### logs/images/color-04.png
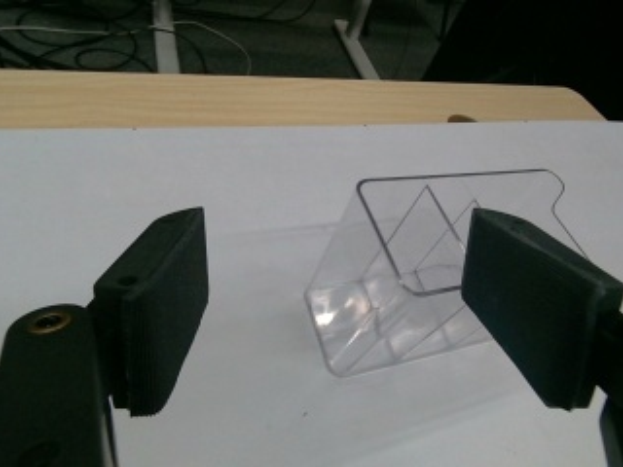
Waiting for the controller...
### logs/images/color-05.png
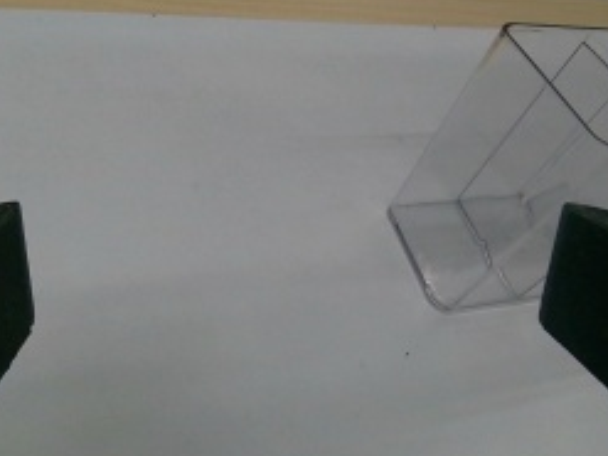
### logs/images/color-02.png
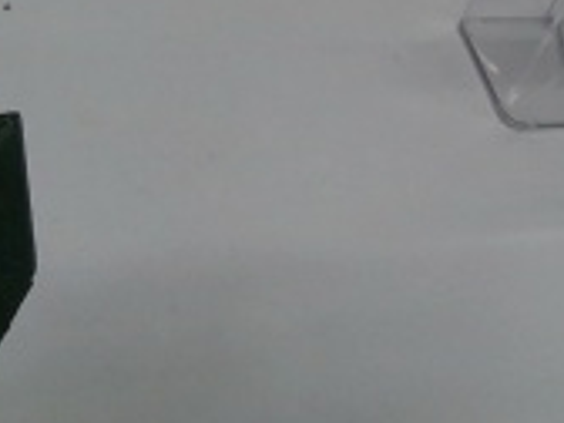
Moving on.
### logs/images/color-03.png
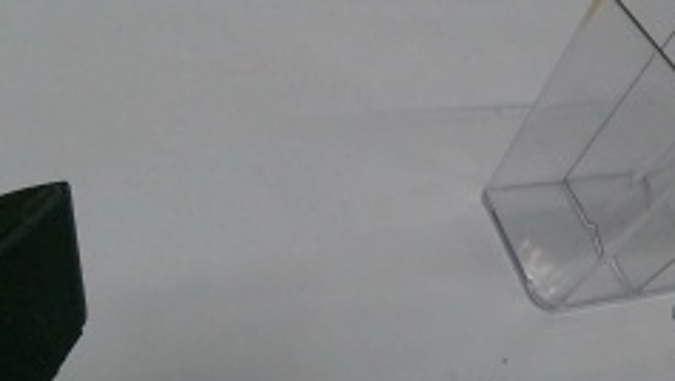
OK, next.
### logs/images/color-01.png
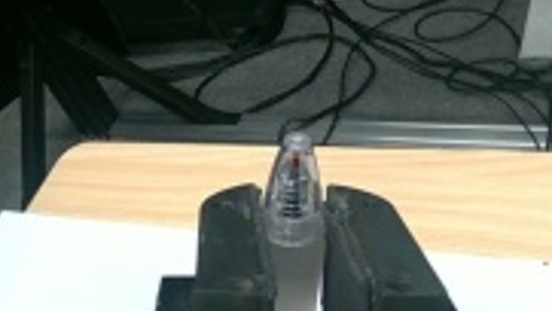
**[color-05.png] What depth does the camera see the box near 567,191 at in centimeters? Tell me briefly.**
It's about 17.6 centimeters away.

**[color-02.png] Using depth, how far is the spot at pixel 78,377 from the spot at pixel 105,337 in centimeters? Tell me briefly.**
About 1.2 centimeters.

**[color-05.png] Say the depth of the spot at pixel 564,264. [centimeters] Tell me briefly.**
9.9 centimeters from the camera.

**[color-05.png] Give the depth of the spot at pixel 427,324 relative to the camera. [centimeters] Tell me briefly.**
Roughly 23.1 centimeters.

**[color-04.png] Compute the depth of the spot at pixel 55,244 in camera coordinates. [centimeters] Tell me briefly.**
It's roughly 24.9 centimeters from the lens.

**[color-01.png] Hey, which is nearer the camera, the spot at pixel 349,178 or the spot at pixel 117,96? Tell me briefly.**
Going with the spot at pixel 349,178.

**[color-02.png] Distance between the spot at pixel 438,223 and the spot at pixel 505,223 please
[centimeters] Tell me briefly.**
Just about 2.3 centimeters.

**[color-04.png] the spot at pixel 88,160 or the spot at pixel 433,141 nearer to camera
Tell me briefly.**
That's the spot at pixel 88,160.

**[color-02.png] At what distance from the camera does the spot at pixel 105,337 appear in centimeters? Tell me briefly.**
Roughly 19.8 centimeters from the viewpoint.

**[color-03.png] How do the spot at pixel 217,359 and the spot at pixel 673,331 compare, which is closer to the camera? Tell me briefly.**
Closer: the spot at pixel 217,359

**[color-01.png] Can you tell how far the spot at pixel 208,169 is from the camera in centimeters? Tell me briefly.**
It's 51.5 centimeters away.

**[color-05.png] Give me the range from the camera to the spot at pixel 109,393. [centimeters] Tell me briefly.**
About 17.7 centimeters from the camera.

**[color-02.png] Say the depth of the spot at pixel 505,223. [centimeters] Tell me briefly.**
Looks like 23.8 centimeters.

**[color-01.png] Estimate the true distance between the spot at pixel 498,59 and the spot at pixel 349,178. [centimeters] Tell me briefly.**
That's roughly 104.4 centimeters.

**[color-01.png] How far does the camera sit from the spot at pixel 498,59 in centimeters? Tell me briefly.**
Somewhere near 140.7 centimeters.

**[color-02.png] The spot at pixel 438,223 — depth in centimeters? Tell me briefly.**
Somewhere near 23.5 centimeters.

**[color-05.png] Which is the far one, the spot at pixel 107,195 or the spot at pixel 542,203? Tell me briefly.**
The spot at pixel 107,195 is the farther one.

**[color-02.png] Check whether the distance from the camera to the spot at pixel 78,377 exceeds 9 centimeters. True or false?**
true

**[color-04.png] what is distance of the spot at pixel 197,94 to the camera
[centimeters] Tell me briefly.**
Around 39.0 centimeters.

